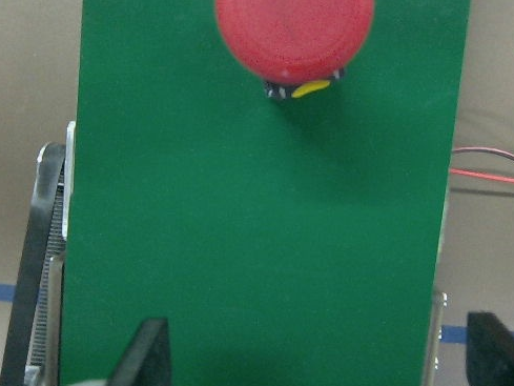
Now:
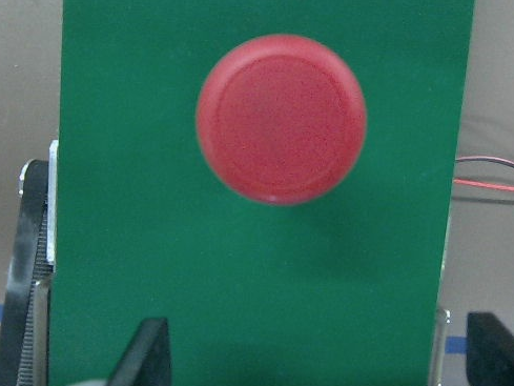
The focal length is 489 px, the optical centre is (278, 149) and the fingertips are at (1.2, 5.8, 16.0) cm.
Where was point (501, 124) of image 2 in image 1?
[500, 118]
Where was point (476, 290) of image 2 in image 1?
[475, 281]
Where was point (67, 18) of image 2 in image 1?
[86, 1]
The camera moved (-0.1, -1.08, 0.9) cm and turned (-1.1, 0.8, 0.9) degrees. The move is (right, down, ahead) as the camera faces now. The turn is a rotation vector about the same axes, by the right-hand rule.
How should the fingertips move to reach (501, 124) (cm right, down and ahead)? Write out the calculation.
Match in image 1: (500, 118)
Lens distortion: small
Without the rotation = (500, 118) rotated by (1.1, -0.8, -0.9) degrees = (492, 105)
Disparity in y = 105 - 124 = -19 px
Pixels from centre = 105 - 149 = -44 px
Depth = (focal length * move down - pixels from centre * move ahead) / disparity = (489 * (-1.08) - (-44) * 0.9) / (-19) = (-528.12 - (-39.6)) / (-19) = -488.52 / (-19) = 25.7 cm
Right of the camera = (x - centre x) * depth / focal length = (501 - 278) * 25.7 / 489 = 11.7 cm
Down from the camera = (y - centre y) * depth / focal length = (124 - 149) * 25.7 / 489 = -1.3 cm
Offset = (right, down, depth) - fingertips = (11.7, -1.3, 25.7) - (1.2, 5.8, 16.0) = (10.5, -7.1, 9.7) cm
Between the fingers? no
